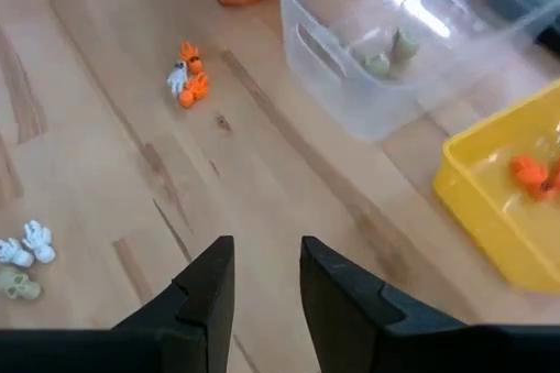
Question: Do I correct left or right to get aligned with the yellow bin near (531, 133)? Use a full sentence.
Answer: The yellow bin near (531, 133) lies to the gripper's right.

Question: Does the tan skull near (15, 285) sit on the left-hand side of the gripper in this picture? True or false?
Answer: True.

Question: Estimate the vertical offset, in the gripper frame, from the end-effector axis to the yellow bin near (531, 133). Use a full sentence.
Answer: According to the wrist camera, the yellow bin near (531, 133) sits relative to the claw's center line at 0.2 inches up.

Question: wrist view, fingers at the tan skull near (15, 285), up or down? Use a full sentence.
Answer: From the wrist cam's viewpoint, getting the tool on the tan skull near (15, 285) means going down.

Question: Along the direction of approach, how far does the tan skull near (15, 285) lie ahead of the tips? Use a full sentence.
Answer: The tan skull near (15, 285) lies ahead of the gripper tips, along the gripper axis, by 4.6 inches.

